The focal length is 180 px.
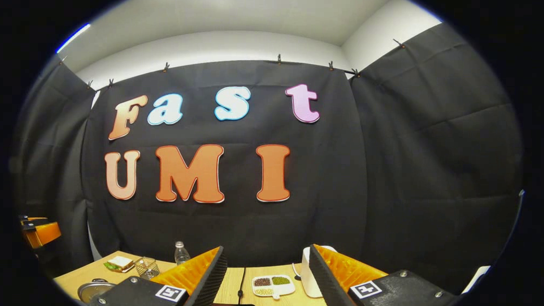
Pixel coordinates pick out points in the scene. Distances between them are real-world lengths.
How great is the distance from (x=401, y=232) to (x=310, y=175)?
0.58 metres

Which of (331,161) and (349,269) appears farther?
(331,161)

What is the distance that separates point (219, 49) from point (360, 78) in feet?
3.58

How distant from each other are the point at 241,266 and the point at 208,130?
791 mm

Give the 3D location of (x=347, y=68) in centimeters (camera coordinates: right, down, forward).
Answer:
(65.1, -84.7, 123.2)

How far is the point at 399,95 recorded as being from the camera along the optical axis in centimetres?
68.0

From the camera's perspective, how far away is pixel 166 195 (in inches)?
27.41

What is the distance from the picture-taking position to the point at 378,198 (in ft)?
2.49

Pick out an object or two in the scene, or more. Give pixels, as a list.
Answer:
- black cord (240,293)
- sandwich (120,265)

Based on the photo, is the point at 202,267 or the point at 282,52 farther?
the point at 282,52

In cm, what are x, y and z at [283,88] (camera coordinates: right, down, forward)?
(6.9, -41.9, 92.8)

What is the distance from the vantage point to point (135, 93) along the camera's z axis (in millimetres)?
807

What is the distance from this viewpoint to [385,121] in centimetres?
78.1

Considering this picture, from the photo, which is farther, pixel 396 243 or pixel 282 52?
pixel 282 52

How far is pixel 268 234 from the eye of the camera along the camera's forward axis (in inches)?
28.95

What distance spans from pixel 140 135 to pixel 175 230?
1.993ft

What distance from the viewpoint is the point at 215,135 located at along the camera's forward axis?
2.642ft

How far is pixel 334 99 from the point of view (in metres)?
0.97
